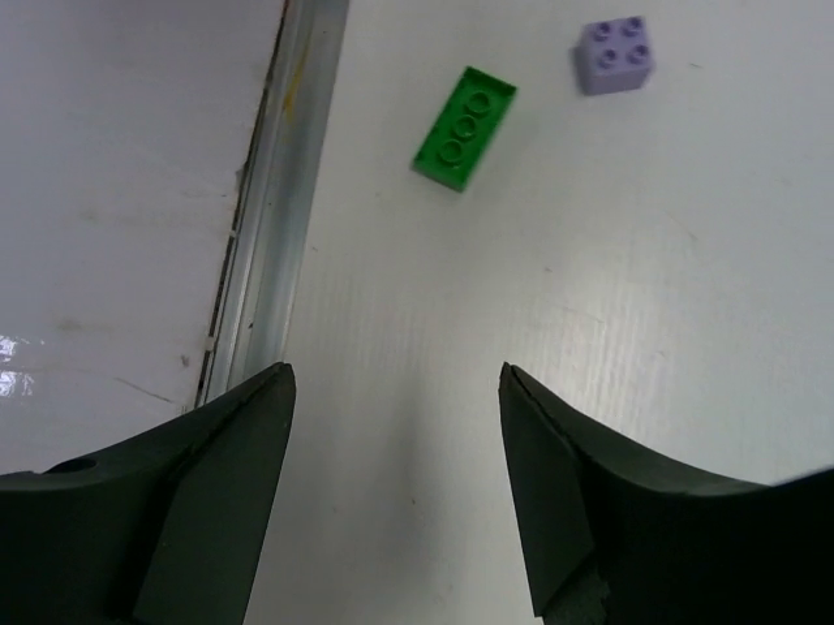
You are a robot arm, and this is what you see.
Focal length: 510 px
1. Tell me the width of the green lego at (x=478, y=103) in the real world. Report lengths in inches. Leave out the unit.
1.2
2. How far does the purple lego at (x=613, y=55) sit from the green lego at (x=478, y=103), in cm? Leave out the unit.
7.3
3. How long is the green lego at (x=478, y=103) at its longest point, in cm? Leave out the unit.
6.7
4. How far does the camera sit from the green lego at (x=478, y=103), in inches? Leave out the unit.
11.0
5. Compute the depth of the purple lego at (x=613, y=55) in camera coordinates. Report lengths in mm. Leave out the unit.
265
